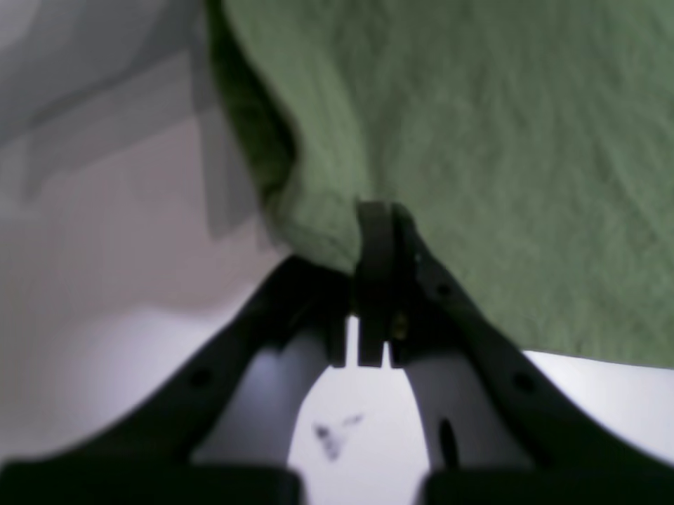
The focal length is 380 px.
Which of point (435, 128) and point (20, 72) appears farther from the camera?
point (435, 128)

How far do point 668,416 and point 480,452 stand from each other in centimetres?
21.8

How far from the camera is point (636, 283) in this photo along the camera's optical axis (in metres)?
0.20

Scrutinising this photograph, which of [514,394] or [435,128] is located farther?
[435,128]

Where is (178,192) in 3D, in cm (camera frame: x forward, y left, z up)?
(11.4, 4.6, 1.7)

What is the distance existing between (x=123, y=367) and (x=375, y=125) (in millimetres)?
107

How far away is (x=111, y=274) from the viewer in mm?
107

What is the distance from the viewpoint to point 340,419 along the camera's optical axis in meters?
0.13

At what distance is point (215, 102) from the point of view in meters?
0.12

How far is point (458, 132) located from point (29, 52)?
0.14 meters

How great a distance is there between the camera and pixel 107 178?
108 millimetres

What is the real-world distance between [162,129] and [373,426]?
4.57 inches

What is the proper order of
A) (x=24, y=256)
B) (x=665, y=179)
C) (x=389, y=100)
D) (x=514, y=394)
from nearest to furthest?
1. (x=514, y=394)
2. (x=24, y=256)
3. (x=389, y=100)
4. (x=665, y=179)

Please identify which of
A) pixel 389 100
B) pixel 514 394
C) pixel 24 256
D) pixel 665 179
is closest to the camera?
pixel 514 394

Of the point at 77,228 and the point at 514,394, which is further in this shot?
the point at 77,228

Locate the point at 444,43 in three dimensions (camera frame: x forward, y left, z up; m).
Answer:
(0.157, -0.045, 0.088)

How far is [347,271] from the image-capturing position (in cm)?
9.3

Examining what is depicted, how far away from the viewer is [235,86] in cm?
11.7

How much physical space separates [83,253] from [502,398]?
106 millimetres

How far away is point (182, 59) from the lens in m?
0.12

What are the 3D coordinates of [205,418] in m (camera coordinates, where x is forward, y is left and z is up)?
(0.057, 0.019, -0.025)

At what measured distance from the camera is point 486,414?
6.1 centimetres

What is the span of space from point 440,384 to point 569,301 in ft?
0.43
